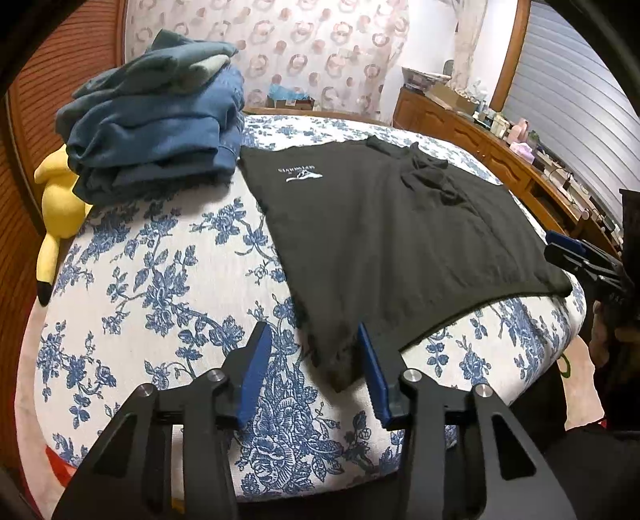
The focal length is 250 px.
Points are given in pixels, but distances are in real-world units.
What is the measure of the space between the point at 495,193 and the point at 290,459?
0.438m

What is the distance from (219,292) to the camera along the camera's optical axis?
0.465 feet

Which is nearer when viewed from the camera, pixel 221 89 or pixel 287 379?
pixel 287 379

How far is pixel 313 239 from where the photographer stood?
176 millimetres

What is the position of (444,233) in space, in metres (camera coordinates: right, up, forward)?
(0.122, 0.033, 0.207)

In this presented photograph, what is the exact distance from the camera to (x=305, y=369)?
122mm

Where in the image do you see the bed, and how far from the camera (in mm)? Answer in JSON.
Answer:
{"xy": [131, 280], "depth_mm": 133}

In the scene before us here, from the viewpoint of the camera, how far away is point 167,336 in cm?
11.7

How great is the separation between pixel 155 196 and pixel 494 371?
316mm

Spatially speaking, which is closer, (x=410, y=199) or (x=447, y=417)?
(x=447, y=417)

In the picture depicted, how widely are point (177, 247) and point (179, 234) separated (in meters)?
0.013

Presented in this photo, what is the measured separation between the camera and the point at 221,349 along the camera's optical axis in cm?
12.0

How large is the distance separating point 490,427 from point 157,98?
0.853ft

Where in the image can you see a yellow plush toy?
(55,208)

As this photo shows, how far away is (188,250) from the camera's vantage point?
15.7 centimetres

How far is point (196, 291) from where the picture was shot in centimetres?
13.9

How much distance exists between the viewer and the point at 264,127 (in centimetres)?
31.6

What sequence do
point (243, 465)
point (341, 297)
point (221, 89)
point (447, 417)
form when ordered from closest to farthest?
point (447, 417), point (243, 465), point (341, 297), point (221, 89)

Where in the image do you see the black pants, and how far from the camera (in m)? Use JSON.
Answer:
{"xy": [384, 240], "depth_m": 0.183}

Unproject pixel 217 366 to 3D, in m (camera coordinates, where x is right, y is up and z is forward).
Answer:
(-0.050, -0.050, 0.114)
